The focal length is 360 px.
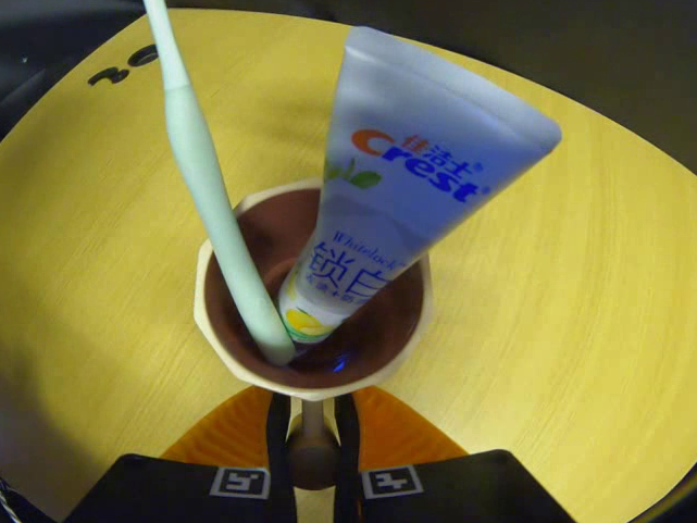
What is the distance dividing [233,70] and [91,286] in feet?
0.979

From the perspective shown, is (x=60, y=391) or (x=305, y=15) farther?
(x=305, y=15)

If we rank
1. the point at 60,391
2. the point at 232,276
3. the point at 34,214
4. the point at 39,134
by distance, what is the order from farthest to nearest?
the point at 39,134 > the point at 34,214 > the point at 60,391 > the point at 232,276

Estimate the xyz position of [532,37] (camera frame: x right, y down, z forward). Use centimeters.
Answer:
(19.6, -24.1, 24.4)

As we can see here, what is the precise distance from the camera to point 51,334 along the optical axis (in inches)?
8.64

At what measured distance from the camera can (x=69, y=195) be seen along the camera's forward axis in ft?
0.871

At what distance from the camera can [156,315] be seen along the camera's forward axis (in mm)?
230

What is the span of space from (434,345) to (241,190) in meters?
0.198

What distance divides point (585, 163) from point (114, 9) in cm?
74.2

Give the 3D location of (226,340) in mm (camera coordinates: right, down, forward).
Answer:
(-37, 29, 102)

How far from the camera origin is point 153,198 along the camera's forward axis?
0.263 metres

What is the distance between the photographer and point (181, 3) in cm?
35.8

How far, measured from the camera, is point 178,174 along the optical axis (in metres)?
0.271

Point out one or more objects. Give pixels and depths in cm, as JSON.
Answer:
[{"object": "toothbrush", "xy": [187, 135], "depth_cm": 7.7}]

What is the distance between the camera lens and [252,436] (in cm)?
9.2

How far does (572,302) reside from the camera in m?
0.233

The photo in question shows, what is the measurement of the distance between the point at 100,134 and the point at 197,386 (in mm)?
320

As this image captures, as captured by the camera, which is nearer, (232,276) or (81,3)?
(232,276)
